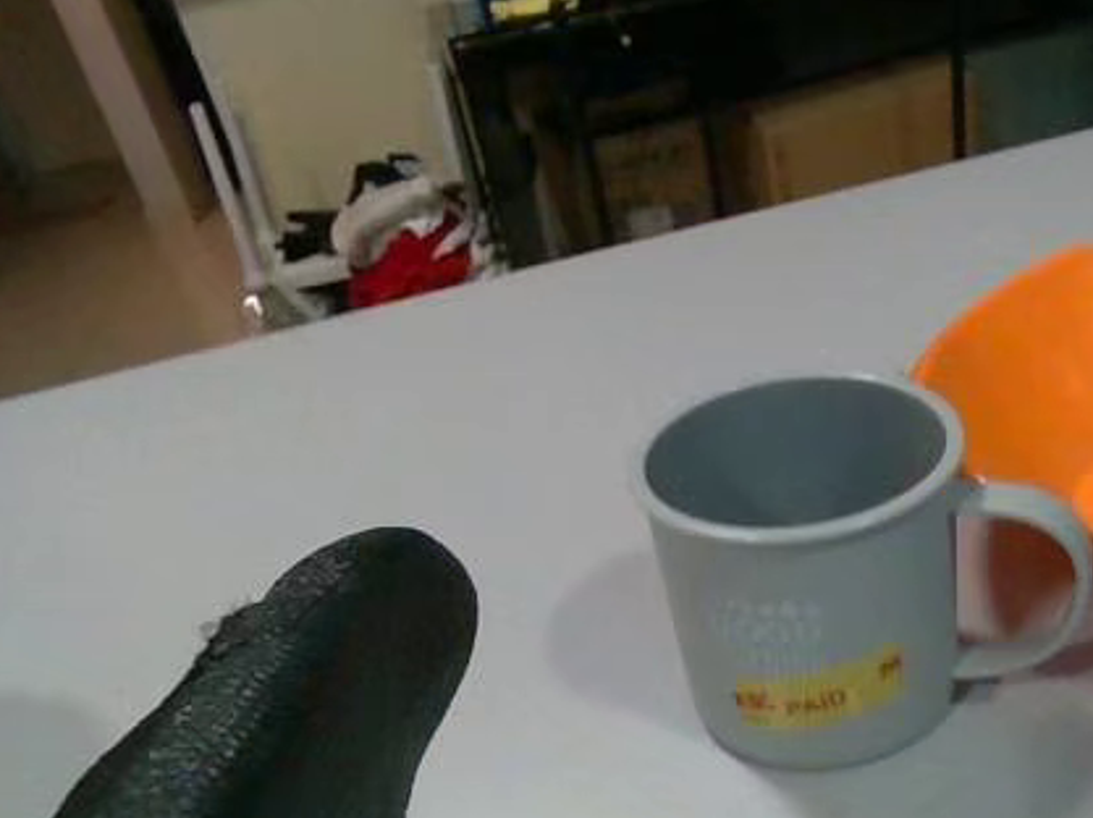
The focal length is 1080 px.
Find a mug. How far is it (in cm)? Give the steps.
Pixel: (813, 564)
Edge pixels: (671, 611), (1063, 501)
Span in pixels = sqrt((1063 - 671)^2 + (611 - 501)^2) = 407 px
Real span: about 9.7 cm
Depth = focal length * real span / span in pixels = 1080 * 9.7 / 407 = 25.7 cm
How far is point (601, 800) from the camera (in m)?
0.287
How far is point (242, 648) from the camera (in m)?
0.071
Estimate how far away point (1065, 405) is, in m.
0.373
